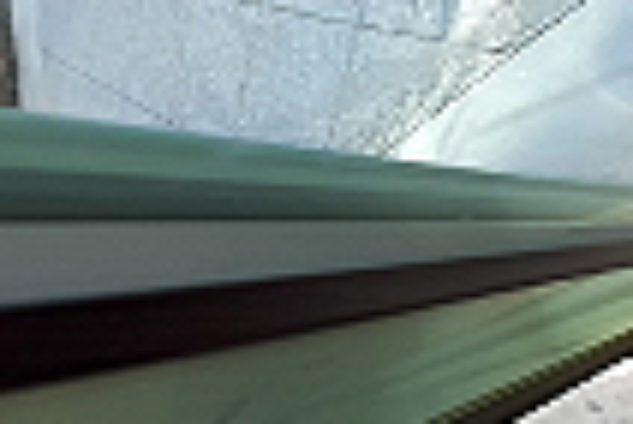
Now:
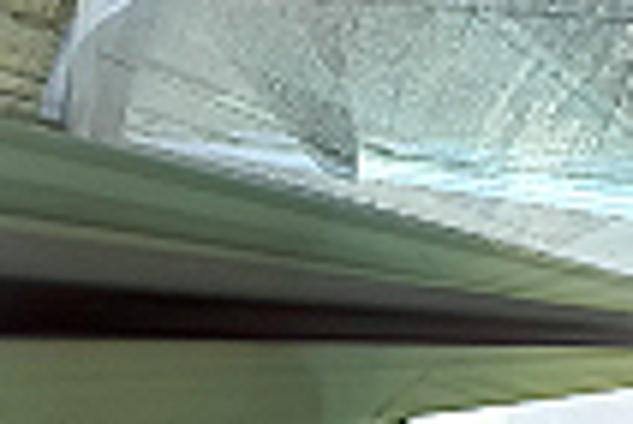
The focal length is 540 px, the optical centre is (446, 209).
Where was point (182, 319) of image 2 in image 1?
moved
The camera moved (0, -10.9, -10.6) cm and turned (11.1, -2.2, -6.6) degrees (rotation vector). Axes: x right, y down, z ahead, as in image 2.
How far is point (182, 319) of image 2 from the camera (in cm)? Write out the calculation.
Same point in image 1: it moved, so can't triangulate
Depth by eye ≈ 14.5 cm
